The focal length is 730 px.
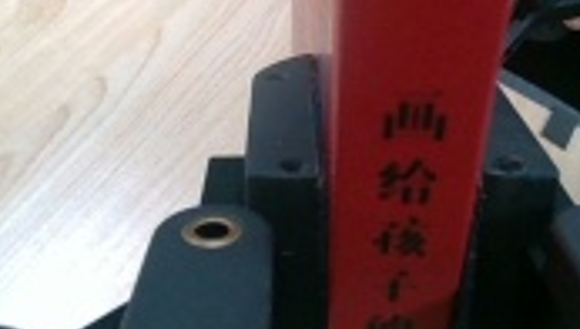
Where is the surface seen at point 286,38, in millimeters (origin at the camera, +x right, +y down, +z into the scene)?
(-2, -91, 517)

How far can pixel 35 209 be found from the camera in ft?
1.173

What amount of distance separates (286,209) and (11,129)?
13.37 inches

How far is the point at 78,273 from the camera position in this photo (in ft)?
1.127

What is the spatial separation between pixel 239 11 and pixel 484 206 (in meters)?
0.459

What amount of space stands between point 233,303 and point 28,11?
1.409 feet

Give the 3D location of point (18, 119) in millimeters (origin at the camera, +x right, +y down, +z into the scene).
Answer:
(-146, -25, 390)

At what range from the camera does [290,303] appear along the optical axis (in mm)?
82

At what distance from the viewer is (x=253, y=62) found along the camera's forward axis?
1.597 feet

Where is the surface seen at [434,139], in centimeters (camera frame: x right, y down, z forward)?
(1.3, -0.2, 6.6)

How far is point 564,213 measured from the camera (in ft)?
0.253

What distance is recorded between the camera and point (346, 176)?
0.068 metres

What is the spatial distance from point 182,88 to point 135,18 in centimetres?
6.9

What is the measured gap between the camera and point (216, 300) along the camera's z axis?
6.4 cm

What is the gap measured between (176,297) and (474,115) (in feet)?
0.101

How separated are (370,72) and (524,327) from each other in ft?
0.130

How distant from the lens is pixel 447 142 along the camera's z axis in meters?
0.066

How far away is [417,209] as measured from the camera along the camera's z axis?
0.233 ft
